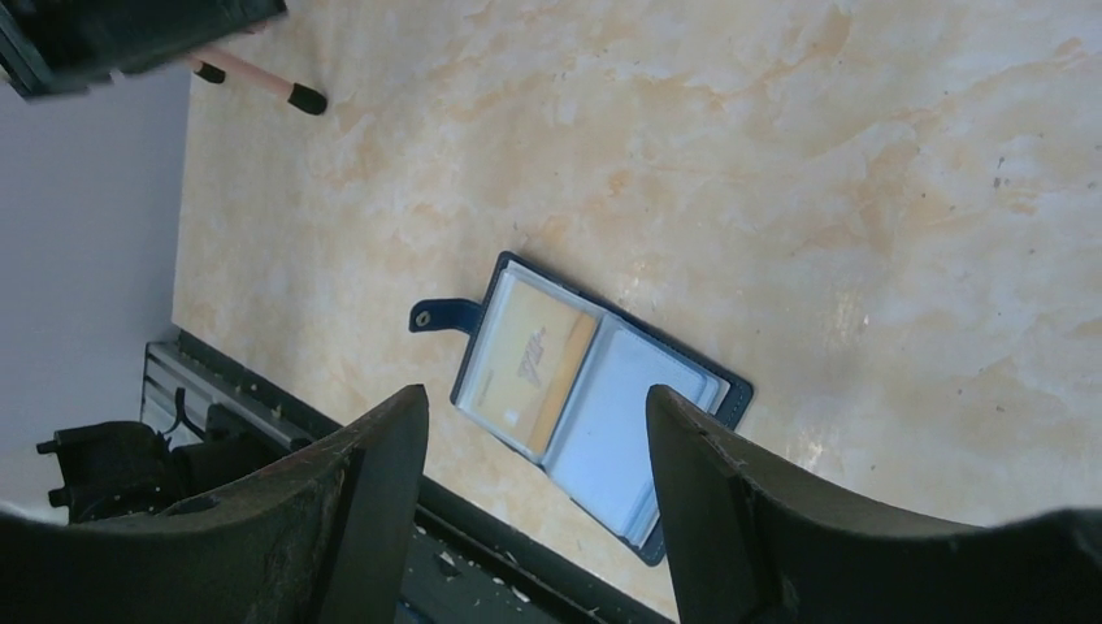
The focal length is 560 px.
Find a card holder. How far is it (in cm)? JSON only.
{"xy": [564, 358], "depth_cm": 30.0}
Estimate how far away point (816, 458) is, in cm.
23.5
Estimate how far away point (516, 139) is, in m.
0.336
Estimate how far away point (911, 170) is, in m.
0.215
